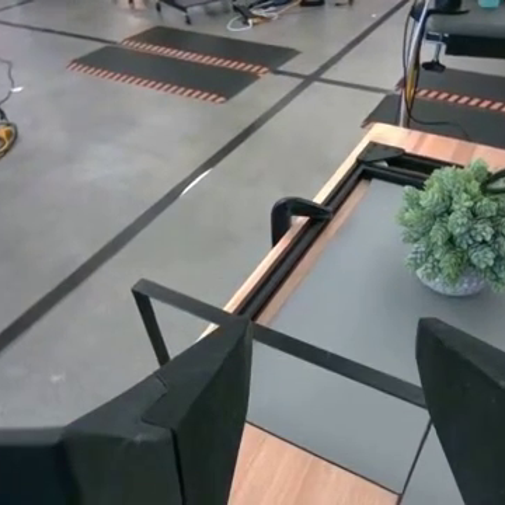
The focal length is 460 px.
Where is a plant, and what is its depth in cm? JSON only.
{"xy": [473, 232], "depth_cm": 43.1}
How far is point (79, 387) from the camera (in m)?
1.39
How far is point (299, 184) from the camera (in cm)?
210.4
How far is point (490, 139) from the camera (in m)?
2.27
